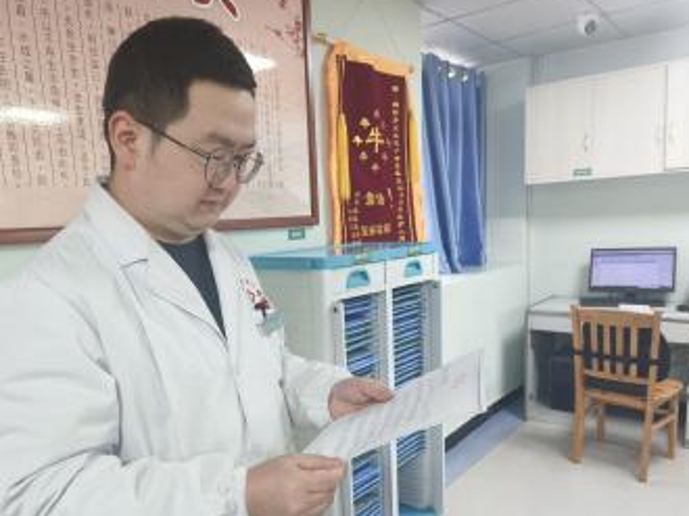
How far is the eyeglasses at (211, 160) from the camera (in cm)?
69.0
